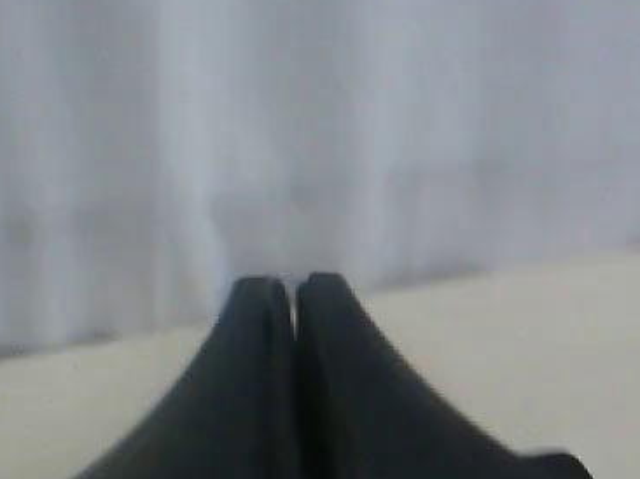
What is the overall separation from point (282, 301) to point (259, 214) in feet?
1.985

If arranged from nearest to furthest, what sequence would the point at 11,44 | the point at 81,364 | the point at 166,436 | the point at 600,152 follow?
the point at 166,436 → the point at 11,44 → the point at 81,364 → the point at 600,152

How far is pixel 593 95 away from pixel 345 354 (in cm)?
74.3

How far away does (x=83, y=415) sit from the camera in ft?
2.035

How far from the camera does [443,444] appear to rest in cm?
7.5

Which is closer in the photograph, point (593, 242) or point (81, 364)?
point (81, 364)

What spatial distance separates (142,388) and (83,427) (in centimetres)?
5.5

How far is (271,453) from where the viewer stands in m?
0.075

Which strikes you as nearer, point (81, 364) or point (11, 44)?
point (11, 44)

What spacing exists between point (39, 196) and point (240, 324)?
0.555 metres

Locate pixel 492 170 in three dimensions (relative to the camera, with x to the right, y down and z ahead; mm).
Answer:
(156, -63, 783)

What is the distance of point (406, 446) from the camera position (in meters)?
0.074

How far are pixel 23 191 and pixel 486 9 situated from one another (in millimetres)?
387

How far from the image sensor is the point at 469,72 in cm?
71.6

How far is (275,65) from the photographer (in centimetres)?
64.1

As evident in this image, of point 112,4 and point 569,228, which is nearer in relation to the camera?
point 112,4

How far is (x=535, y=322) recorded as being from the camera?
771 millimetres

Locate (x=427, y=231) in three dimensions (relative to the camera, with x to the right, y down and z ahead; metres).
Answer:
(0.098, -0.008, 0.792)

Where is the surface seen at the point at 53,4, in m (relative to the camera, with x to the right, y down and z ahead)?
(-0.176, -0.155, 0.551)

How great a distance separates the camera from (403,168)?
0.744 meters

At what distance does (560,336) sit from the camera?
75.5cm

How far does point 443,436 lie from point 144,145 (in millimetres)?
577

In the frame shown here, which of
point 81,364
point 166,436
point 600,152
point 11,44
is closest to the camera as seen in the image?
point 166,436
